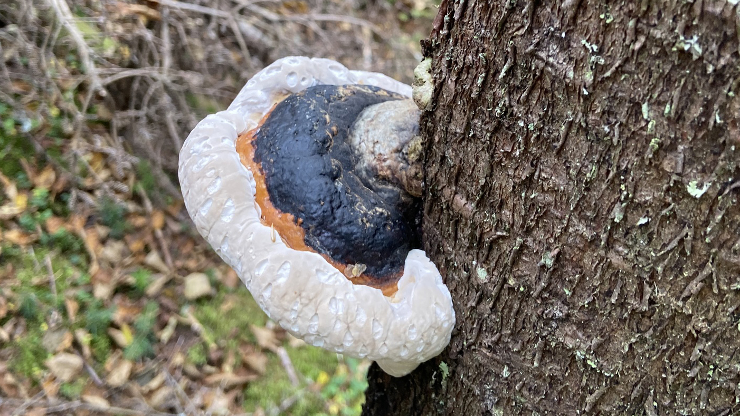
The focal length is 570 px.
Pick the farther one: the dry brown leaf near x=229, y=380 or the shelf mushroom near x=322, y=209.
the dry brown leaf
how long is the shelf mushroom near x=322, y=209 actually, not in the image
~13.5 centimeters
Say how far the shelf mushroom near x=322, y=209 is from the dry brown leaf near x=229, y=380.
~40.5 centimeters
